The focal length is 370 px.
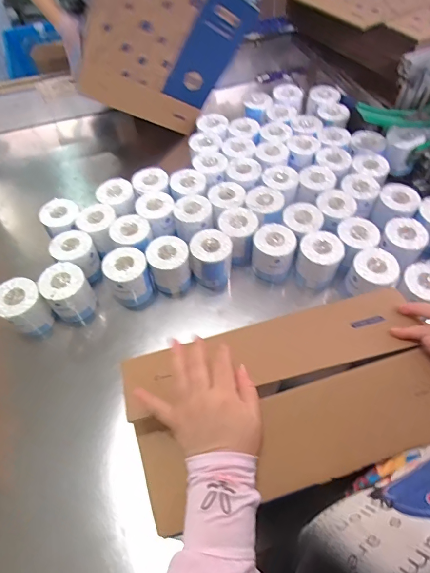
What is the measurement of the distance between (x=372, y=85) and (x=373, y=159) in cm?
61.6

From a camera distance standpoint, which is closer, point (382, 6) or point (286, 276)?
point (286, 276)

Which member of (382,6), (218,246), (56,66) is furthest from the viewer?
(56,66)

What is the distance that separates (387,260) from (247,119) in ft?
2.153

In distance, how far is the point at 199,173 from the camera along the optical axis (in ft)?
3.422

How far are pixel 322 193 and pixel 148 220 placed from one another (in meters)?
0.457

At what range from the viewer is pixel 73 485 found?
0.757 m

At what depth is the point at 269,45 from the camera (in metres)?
1.546

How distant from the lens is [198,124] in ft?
3.880

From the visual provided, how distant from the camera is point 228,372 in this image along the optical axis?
0.398 meters

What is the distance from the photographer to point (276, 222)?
0.929 metres

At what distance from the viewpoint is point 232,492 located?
34.3cm

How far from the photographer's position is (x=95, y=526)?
2.273 ft

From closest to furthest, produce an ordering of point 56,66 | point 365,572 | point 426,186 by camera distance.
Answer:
point 365,572 < point 426,186 < point 56,66

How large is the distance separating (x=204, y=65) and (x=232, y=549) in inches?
48.74

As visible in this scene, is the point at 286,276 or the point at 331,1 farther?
the point at 331,1

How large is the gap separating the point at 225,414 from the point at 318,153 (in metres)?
0.912

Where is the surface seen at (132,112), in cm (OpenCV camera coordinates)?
(-26.9, -57.0, 122.5)

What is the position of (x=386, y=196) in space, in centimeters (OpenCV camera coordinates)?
(45.0, -23.7, 98.1)

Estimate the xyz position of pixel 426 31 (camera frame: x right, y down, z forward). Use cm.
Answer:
(68.8, -82.9, 121.4)

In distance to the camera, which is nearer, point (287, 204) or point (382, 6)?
point (287, 204)

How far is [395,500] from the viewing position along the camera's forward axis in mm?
234

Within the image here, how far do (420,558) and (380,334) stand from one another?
0.333 metres
